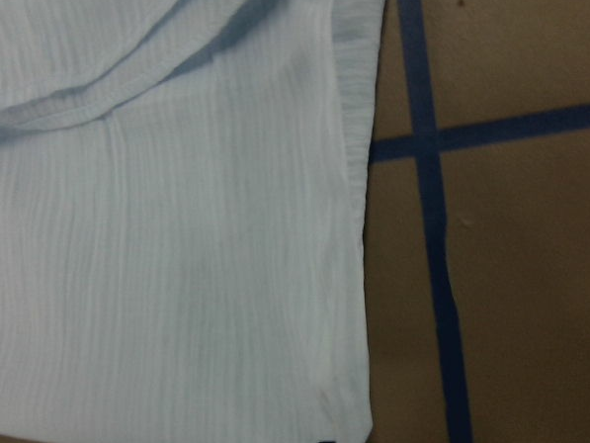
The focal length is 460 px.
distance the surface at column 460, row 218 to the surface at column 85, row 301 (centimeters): 18.5
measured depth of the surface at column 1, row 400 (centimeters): 24.2
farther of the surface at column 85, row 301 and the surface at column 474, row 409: surface at column 85, row 301
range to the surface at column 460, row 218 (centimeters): 19.1
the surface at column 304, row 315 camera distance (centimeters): 20.5
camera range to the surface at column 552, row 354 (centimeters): 18.1
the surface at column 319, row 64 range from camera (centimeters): 20.5
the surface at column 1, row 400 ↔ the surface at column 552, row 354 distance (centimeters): 26.8
